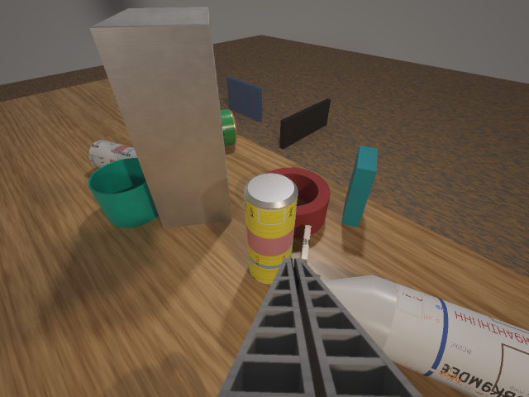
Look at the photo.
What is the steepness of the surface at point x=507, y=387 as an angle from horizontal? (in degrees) 56
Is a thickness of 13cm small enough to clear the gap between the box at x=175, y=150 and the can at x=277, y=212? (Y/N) N
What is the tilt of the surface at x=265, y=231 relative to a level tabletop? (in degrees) 90
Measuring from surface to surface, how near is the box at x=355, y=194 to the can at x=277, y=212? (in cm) 11
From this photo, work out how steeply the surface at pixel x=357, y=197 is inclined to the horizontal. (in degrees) 90
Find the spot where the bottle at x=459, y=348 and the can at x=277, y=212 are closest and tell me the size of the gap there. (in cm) 3
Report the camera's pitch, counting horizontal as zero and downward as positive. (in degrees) 41
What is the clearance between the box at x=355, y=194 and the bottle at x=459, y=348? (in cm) 11
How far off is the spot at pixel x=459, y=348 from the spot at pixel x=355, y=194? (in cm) 20
